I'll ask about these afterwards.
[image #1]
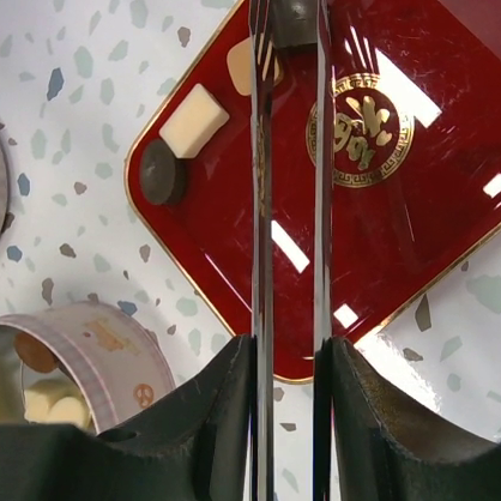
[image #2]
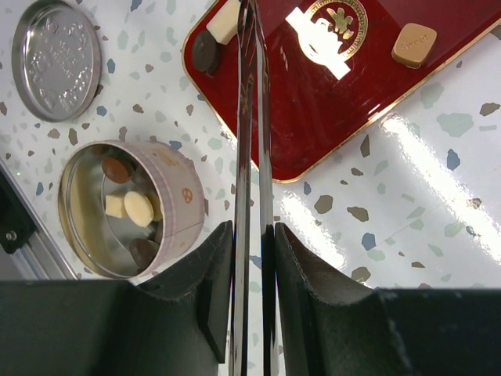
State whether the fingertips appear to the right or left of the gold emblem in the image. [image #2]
left
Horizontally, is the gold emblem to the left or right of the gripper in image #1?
right
